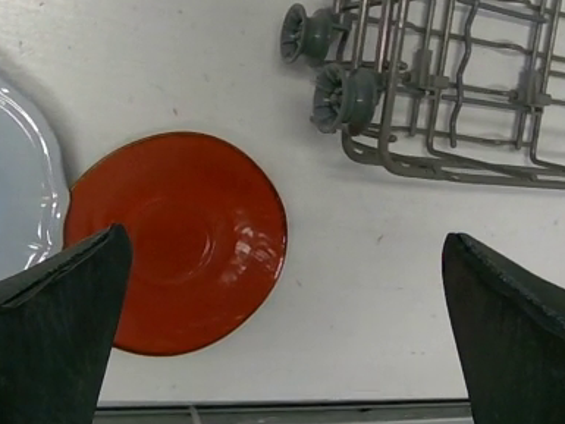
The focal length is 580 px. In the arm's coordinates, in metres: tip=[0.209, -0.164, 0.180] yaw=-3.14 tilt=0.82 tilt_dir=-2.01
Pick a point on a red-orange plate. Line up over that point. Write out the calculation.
Red-orange plate: pixel (197, 206)
Spot straight below the gripper: (169, 162)
Offset right in the picture ≈ 0.015 m
Offset up in the picture ≈ -0.025 m
Picture right, in the arm's axes = (cos(yaw), sin(yaw)) = (cos(-3.14), sin(-3.14)) = (-1.000, -0.002)
Picture up, in the arm's axes = (-sin(yaw), cos(yaw)) = (0.002, -1.000)
Move = offset right × picture right + offset up × picture up = 0.015 × (-1.000, -0.002) + (-0.025) × (0.002, -1.000) = (-0.015, 0.025) m
Target = tip + move = (0.209, -0.164) + (-0.015, 0.025) = (0.194, -0.139) m
Distance to move = √((-0.015)² + 0.025²) = 0.029 m
Lined up to begin with (within 0.02 m)? 0.029 ≥ 0.02, so no
